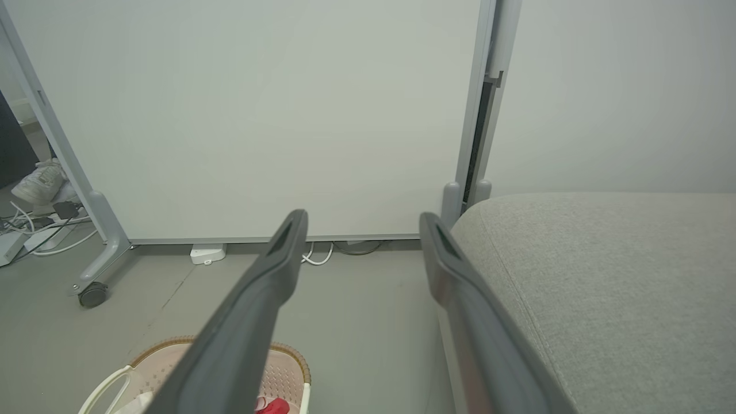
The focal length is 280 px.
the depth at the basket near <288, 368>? approximately 440 mm
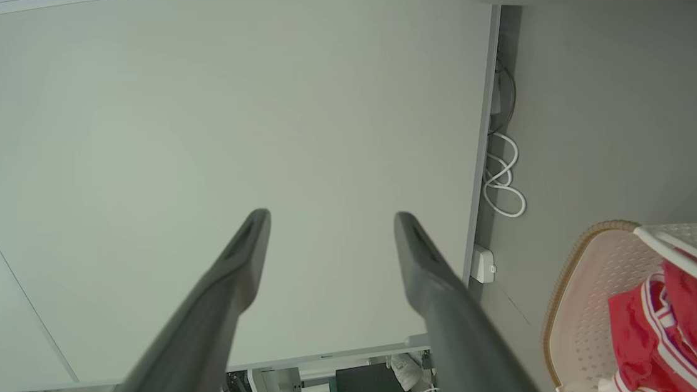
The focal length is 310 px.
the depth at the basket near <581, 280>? approximately 407 mm
